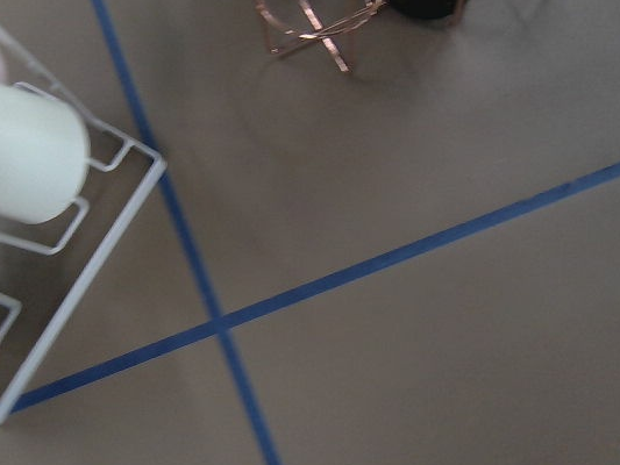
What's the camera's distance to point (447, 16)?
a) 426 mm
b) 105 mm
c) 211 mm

a

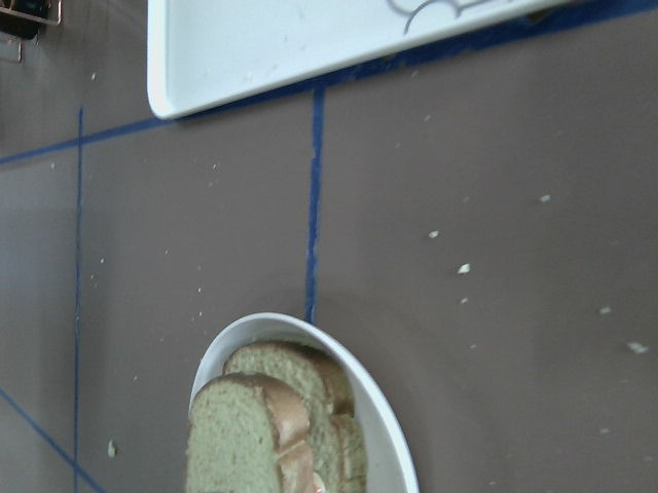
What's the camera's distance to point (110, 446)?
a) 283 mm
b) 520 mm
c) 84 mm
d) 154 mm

b

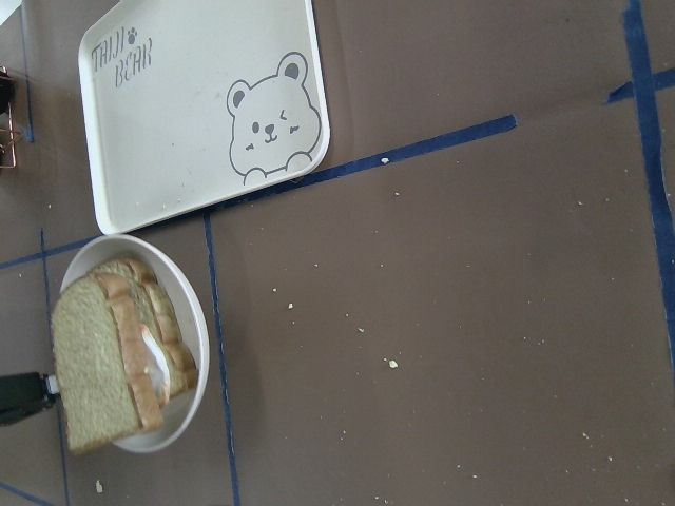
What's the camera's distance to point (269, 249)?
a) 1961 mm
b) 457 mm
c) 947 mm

b

